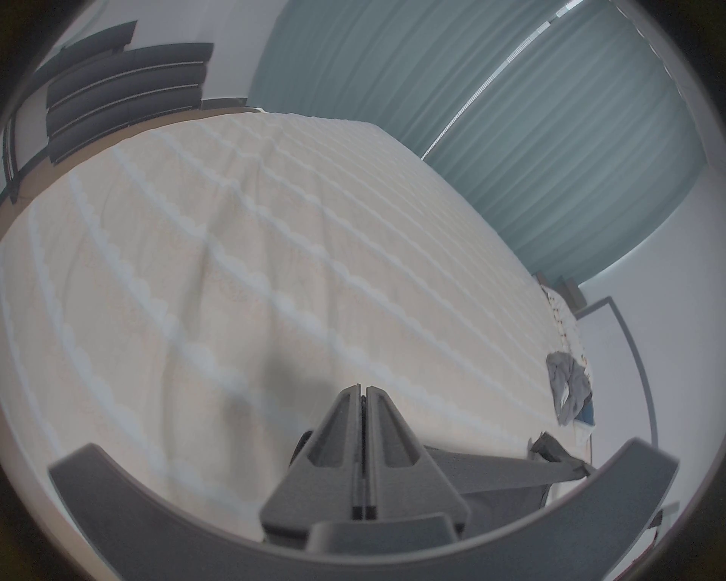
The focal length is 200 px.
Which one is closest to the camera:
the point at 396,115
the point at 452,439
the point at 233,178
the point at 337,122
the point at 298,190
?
the point at 452,439

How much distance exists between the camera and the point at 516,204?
1.121 meters

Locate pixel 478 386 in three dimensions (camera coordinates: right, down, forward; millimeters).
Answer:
(172, 141, 246)

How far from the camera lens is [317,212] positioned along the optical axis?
0.816 ft

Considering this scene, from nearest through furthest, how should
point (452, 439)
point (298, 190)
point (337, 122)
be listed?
point (452, 439)
point (298, 190)
point (337, 122)

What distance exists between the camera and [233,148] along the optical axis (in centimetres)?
22.7

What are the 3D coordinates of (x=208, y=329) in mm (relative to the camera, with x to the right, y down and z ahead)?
(-115, 29, 124)

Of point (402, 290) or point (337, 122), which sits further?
point (337, 122)

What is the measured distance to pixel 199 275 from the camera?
5.33 inches

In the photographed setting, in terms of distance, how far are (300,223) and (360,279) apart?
99 mm

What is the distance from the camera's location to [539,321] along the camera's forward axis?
0.627 m

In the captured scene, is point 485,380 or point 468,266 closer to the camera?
point 485,380

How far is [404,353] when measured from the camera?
8.23 inches

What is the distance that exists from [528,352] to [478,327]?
0.888ft

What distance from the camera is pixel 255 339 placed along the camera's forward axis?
13.9 centimetres

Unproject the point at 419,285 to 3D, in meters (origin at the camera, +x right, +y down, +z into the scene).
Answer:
(0.085, -0.008, 0.283)

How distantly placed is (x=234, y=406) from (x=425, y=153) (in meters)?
1.587

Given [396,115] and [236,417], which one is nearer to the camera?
[236,417]

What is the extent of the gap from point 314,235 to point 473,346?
0.292 m

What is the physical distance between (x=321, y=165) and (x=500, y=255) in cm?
75.2

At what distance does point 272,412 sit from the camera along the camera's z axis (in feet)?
0.397

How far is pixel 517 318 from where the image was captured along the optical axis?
47.1 centimetres

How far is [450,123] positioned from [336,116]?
0.845m
